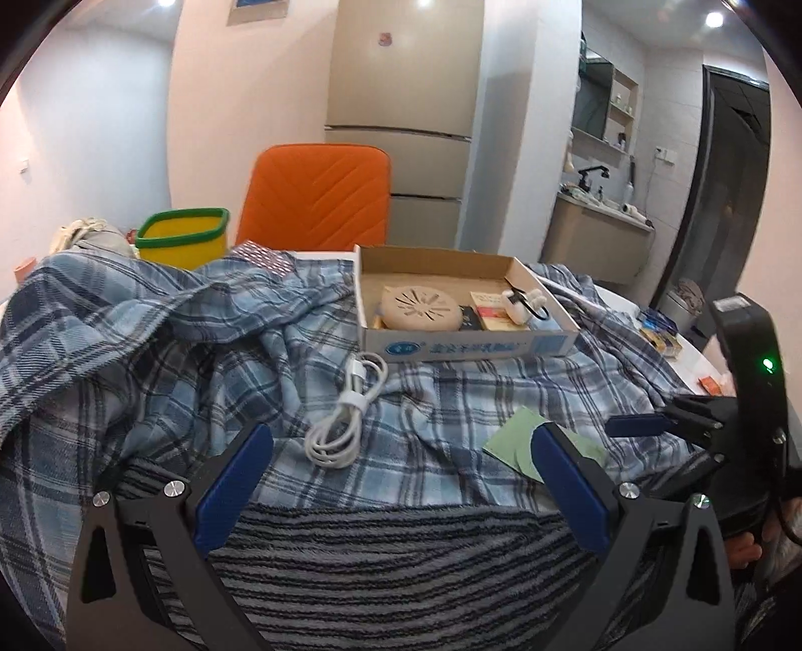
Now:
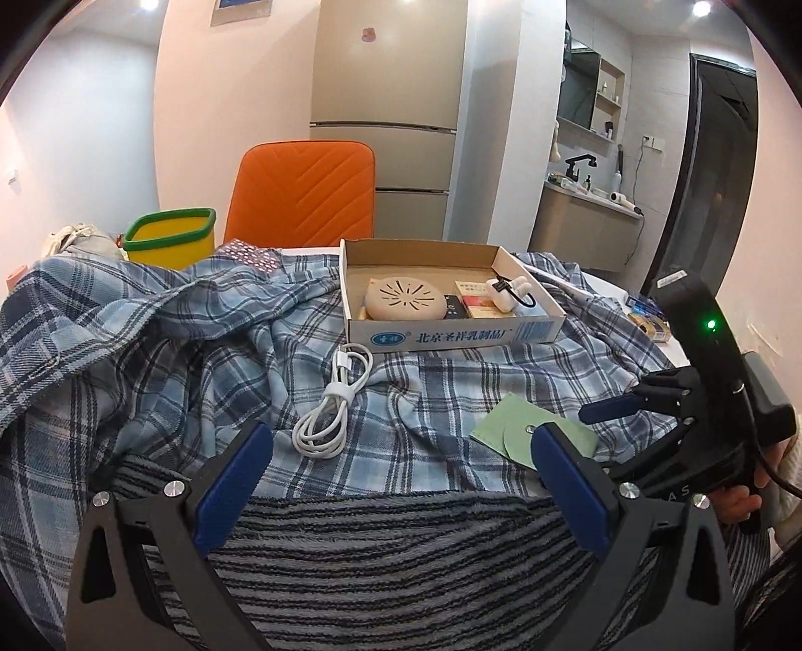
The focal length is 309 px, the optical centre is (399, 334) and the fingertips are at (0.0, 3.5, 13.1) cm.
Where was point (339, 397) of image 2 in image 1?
[353, 406]
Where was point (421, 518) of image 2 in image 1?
[435, 531]
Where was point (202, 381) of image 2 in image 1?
[212, 384]
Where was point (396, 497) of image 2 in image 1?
[410, 510]
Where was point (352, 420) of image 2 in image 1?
[365, 430]
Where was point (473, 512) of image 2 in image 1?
[486, 526]
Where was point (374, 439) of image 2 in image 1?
[387, 450]
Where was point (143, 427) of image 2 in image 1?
[151, 431]
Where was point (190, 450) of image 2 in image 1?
[199, 455]
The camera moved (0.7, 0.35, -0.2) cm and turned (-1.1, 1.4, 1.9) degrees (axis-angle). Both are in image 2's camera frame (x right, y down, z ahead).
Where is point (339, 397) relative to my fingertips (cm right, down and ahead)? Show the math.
Match in image 1: (353, 406)
Lens distortion: small
Corrected for the turn = (353, 406) rotated by (1.1, -1.4, -1.9) degrees = (348, 402)
Shift in x = 348 - 339 = 9 px, too small to triangulate
Depth by eye: about 21.8 cm
Right of the camera: about -4.3 cm
Down from the camera: about 4.6 cm
From the fingertips = (right, down, depth) - fingertips = (-4.3, 4.6, 21.8) - (0.0, 3.5, 13.1) = (-4.3, 1.1, 8.7) cm
Would the fingertips close on that exact spot? no
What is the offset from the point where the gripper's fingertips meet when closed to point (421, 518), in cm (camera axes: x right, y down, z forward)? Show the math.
Match in image 1: (435, 531)
Lens distortion: too large to triangulate
Depth by eye: about 13.5 cm
Right of the camera: about 1.1 cm
Down from the camera: about 9.2 cm
From the fingertips = (right, down, depth) - fingertips = (1.1, 9.2, 13.5) - (0.0, 3.5, 13.1) = (1.1, 5.7, 0.4) cm
Would the fingertips close on that exact spot? no
